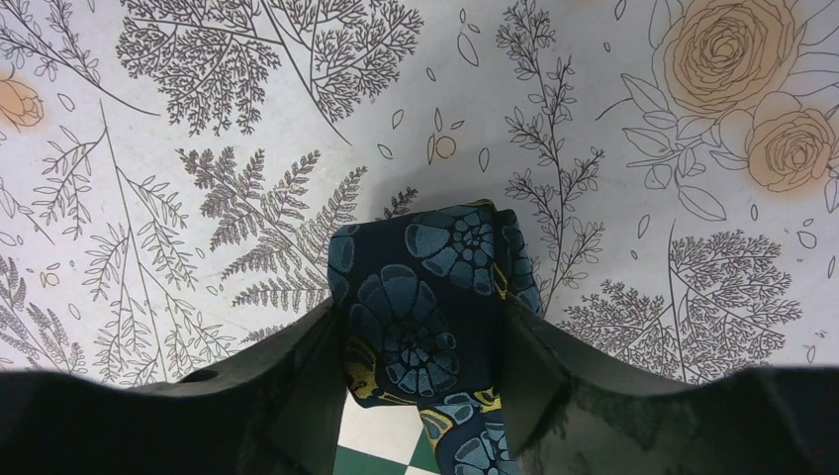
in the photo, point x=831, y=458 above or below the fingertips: Below.
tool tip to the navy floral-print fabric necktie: 31 mm.
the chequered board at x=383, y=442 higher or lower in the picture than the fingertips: Lower.
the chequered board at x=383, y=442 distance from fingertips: 90 mm.
